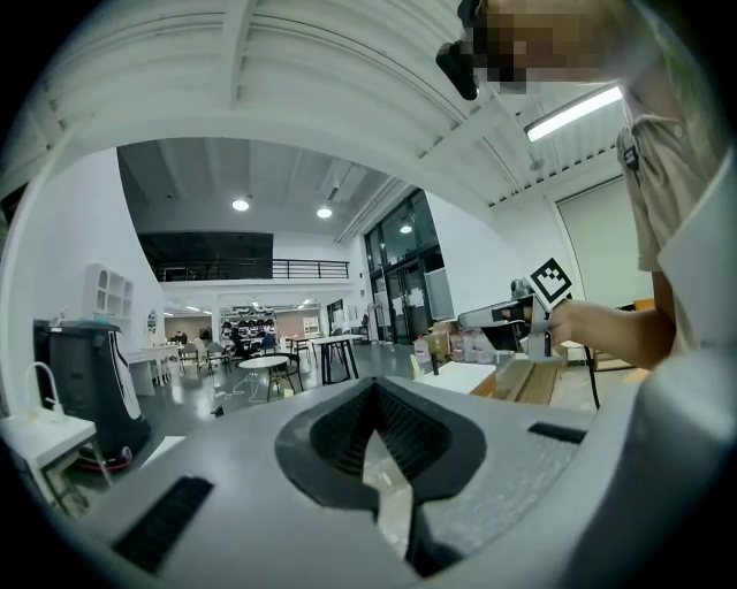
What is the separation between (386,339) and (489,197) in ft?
17.550

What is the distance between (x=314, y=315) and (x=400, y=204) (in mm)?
7469

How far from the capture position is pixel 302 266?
6.832 metres

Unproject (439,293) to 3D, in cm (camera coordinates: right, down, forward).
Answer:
(181.1, 3.4, 432.7)

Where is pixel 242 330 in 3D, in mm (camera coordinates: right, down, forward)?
(-4471, 1346, 5251)

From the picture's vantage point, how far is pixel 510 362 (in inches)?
86.18

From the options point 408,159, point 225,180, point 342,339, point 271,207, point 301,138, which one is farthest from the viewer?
point 271,207

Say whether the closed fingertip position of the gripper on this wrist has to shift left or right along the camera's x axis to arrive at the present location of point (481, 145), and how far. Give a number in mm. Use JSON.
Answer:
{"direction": "right", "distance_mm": 1232}

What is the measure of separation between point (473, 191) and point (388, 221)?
4.033 meters

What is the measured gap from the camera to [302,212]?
22.499ft

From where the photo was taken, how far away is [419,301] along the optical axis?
4.878 metres

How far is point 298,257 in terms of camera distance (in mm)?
6850

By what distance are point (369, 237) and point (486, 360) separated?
240.00 inches

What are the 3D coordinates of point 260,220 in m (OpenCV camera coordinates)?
(-4.291, -2.867, 5.924)

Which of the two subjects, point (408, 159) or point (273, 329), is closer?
point (408, 159)

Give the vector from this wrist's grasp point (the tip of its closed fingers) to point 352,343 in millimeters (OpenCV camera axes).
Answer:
(-684, 2024, 6792)

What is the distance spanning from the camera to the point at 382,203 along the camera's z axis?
538.7 centimetres

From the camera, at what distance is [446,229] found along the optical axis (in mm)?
3600

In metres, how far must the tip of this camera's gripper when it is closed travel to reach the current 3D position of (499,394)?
2.307

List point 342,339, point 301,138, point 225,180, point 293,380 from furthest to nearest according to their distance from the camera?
1. point 225,180
2. point 293,380
3. point 342,339
4. point 301,138

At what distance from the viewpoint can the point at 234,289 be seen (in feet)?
16.717

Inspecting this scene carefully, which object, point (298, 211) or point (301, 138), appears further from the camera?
point (298, 211)

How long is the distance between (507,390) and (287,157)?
287.40 inches

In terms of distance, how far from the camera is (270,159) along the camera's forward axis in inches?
164.58

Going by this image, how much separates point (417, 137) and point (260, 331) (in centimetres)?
674.1

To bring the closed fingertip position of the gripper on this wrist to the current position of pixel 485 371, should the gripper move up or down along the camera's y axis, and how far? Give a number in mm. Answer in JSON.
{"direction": "down", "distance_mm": 528}

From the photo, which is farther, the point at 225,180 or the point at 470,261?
the point at 225,180
